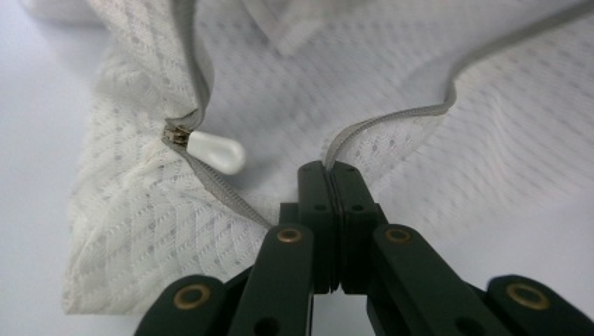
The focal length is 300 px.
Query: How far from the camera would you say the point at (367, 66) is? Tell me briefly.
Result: Approximately 163 mm.
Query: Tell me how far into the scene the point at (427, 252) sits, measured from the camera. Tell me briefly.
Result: It's roughly 66 mm from the lens.
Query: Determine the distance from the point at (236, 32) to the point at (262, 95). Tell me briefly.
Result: Straight line: 39 mm.
